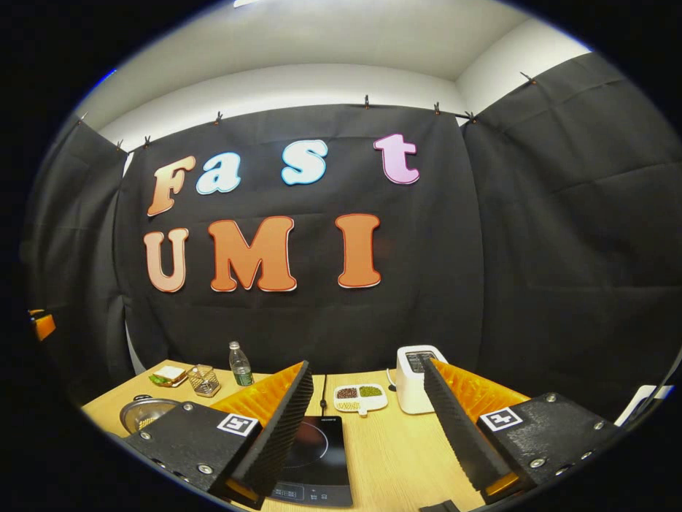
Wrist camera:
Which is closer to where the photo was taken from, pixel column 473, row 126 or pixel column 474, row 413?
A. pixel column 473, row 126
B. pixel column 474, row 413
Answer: B.
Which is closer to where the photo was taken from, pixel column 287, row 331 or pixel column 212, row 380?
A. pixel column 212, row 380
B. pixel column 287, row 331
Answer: A.
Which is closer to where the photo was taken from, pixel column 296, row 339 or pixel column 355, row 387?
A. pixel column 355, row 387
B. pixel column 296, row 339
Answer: A.
